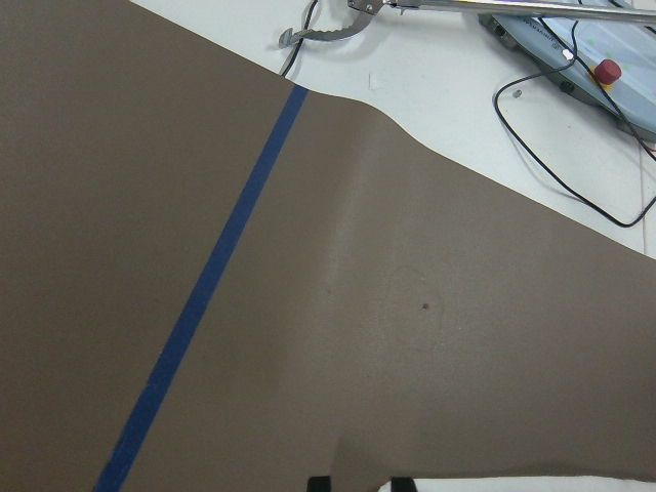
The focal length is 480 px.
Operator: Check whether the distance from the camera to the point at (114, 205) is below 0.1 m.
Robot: Nope.
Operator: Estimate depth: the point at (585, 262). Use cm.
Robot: 34.1
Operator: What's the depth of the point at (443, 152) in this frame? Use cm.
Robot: 49.3
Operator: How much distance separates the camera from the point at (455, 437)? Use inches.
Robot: 10.1
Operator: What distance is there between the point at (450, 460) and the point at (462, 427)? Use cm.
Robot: 1.9
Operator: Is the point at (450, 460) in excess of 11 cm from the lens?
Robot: Yep.
